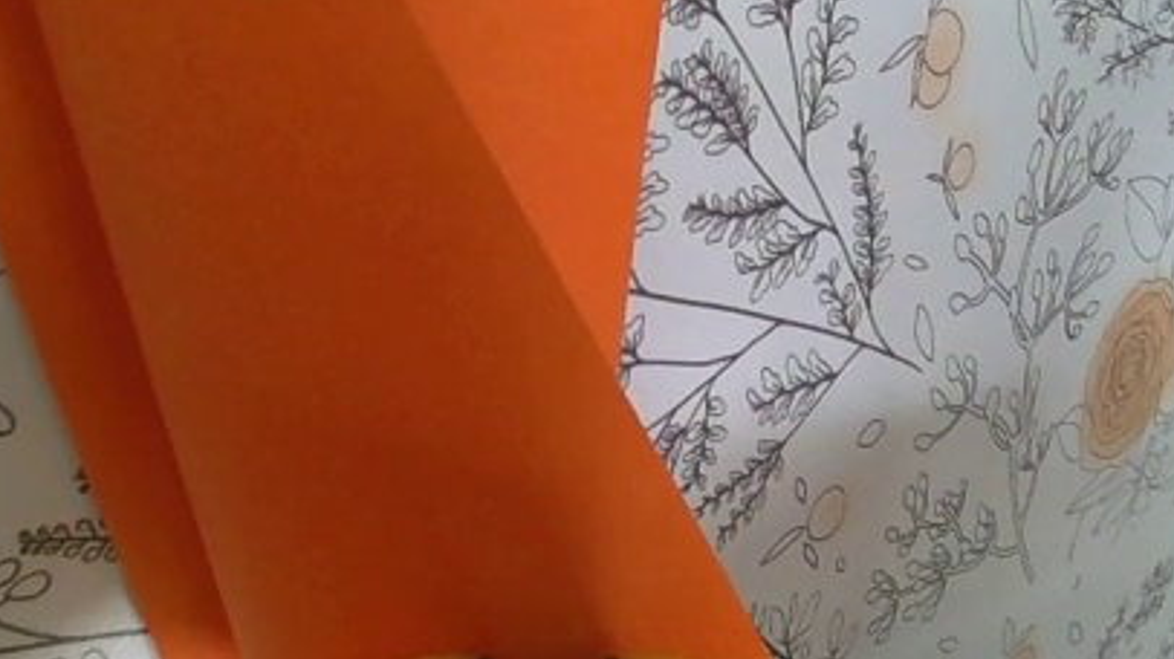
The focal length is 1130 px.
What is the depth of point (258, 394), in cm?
8.6
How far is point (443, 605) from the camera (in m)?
0.09
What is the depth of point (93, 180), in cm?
8.1
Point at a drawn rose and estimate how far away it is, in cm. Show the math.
Position in the image: (1134, 359)
Edge pixels: (1095, 457), (1167, 281)
Size in the image = sqrt((1167 - 1095)**2 + (457 - 281)**2) = 190 px
True size ~ 3.8 cm
Depth = focal length * true size / size in the image = 1130 * 3.8 / 190 = 22.6 cm
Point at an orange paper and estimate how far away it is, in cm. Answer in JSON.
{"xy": [305, 131], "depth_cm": 8.0}
